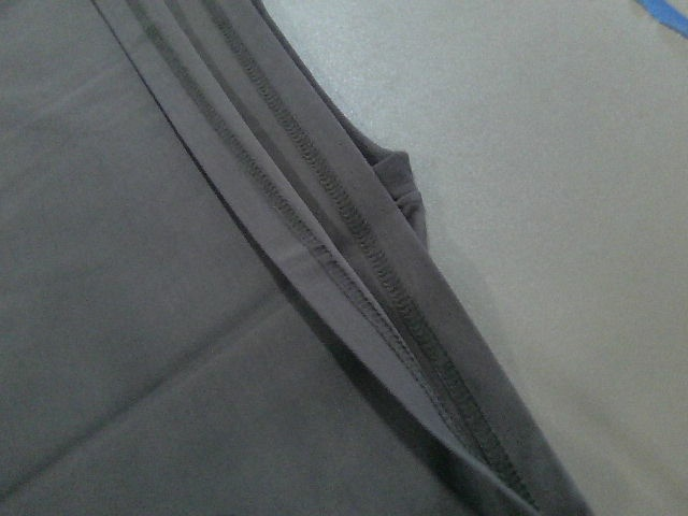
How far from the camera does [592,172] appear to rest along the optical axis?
0.656 ft

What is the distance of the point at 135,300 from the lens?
21.1 centimetres

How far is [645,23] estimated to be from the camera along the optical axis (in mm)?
219

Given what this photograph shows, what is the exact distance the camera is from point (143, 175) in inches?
9.14

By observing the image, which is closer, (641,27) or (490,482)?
(490,482)

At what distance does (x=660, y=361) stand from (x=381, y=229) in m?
0.111

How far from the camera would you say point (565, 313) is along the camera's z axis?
184 mm

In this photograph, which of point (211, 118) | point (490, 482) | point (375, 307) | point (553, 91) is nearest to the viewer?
point (490, 482)

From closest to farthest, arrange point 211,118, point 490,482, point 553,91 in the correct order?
point 490,482, point 553,91, point 211,118

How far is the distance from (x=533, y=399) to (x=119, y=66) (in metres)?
0.250

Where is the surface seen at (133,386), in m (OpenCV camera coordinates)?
(-0.085, 0.052, 0.199)

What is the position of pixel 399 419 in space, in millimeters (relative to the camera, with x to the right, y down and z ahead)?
(19, 59, 180)

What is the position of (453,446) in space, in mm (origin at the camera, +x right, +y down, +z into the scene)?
(38, 66, 174)

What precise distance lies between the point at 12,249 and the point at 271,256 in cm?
12.6

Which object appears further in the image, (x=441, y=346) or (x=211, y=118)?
(x=211, y=118)

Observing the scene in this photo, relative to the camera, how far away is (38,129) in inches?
9.90

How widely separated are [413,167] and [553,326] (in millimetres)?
86

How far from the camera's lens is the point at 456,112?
0.219 m

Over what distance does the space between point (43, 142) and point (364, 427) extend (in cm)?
20.9

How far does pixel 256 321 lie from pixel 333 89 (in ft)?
0.375

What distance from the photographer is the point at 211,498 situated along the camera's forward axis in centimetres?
18.1

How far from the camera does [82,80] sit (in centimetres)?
25.8
